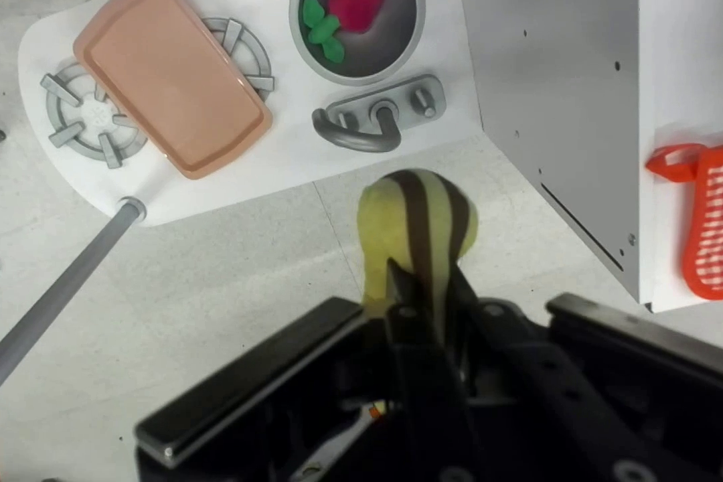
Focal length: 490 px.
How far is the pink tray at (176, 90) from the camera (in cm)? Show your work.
True span ≈ 15.1 cm
Opposite edges: (131, 118), (217, 40)
Span in the image = √((217 − 131)² + (118 − 40)²) = 116 px
Depth = focal length × true span ÷ span in the image = 490 × 15.1 ÷ 116 = 63.8 cm
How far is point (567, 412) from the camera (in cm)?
8.4
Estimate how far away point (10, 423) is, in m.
1.671
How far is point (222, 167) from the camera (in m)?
0.672
